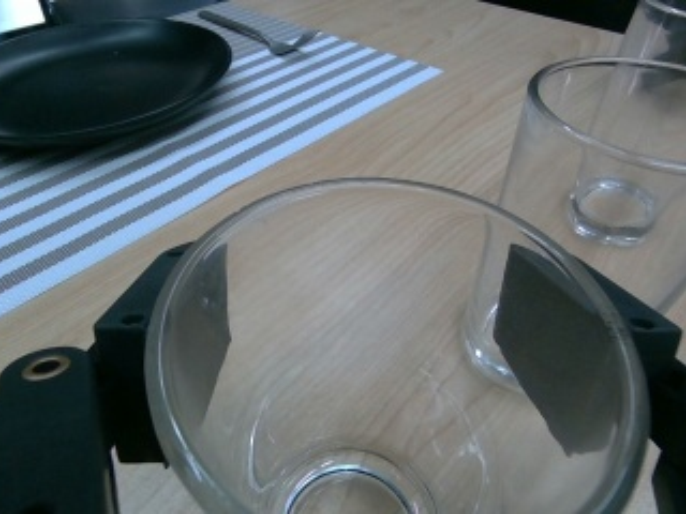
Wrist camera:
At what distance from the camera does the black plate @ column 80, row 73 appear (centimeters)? The camera is 36.9 cm from the black plate @ column 80, row 73.
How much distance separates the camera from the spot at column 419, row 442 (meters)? 0.151 m from the camera.
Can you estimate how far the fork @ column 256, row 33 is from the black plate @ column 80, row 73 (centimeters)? Just about 17.0 cm.
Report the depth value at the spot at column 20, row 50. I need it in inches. About 14.5 in from the camera.
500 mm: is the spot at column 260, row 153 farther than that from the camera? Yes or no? No.
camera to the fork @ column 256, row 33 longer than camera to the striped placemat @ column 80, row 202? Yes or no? Yes.
